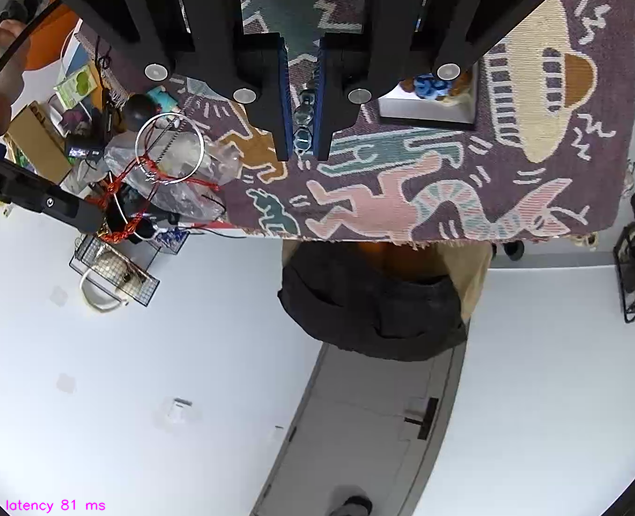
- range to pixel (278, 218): 581 millimeters
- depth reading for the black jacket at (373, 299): 674 millimeters
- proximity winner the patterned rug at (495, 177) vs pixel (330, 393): The patterned rug at (495, 177)
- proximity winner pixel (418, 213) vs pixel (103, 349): Pixel (418, 213)
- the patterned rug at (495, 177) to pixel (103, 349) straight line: 1121 millimeters
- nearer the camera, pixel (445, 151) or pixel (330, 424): Pixel (445, 151)
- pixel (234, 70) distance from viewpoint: 61 millimeters
